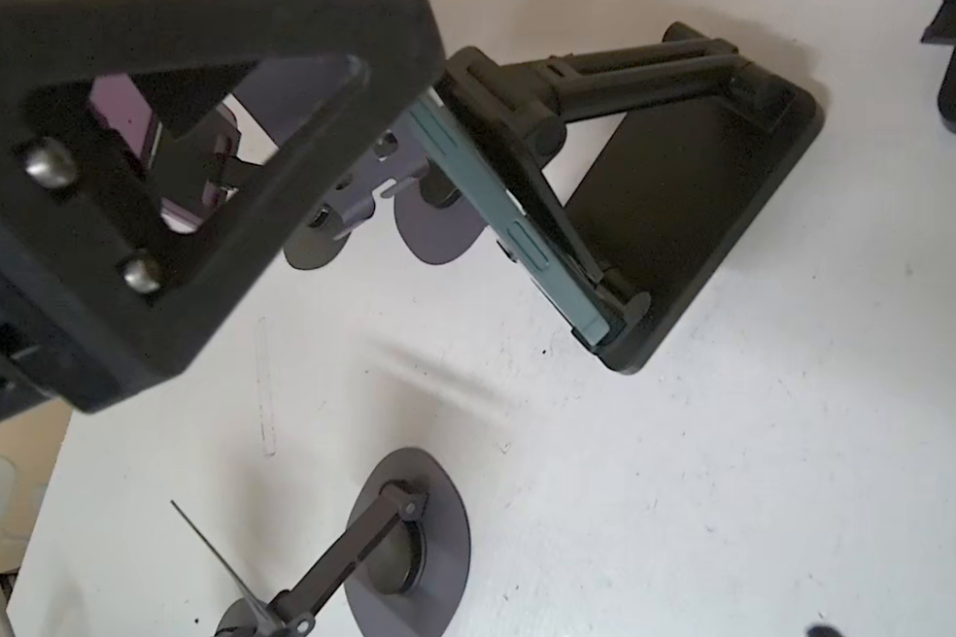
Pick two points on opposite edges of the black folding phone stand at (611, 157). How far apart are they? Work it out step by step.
Real size ~ 10.9 cm
Edges: (466, 48), (731, 247)
Size in pixels = sqrt((731 - 466)**2 + (247 - 48)**2) = 331 px
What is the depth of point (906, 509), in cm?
18.3
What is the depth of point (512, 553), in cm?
26.2
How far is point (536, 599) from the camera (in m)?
0.25
